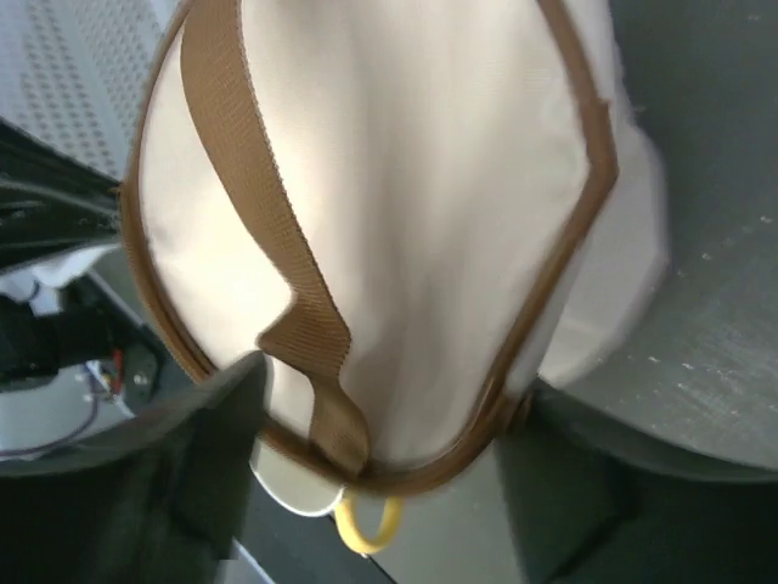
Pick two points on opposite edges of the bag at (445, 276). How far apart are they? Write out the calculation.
True size ≈ 24.4 cm
Edge pixels: (135, 276), (658, 276)
Size in the image = 658 - 135 = 523 px
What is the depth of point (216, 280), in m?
0.166
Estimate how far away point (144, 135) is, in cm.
16.6
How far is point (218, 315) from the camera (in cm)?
16.8
